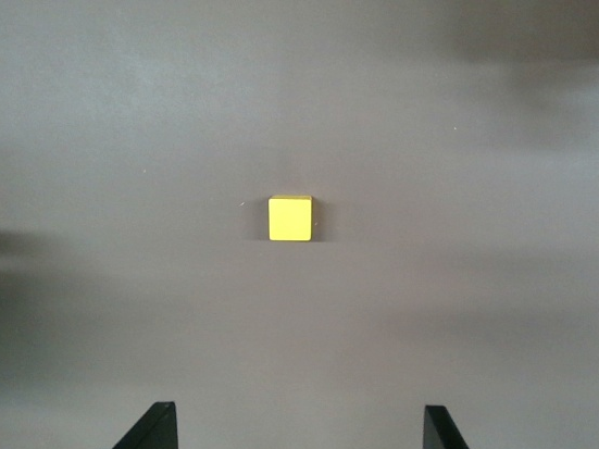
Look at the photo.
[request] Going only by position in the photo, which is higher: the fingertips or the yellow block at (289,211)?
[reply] The yellow block at (289,211)
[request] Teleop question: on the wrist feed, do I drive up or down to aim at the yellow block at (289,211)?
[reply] Up
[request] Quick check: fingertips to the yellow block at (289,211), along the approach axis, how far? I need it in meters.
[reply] 0.346 meters
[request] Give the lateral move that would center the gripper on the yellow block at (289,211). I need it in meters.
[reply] 0.036 meters left
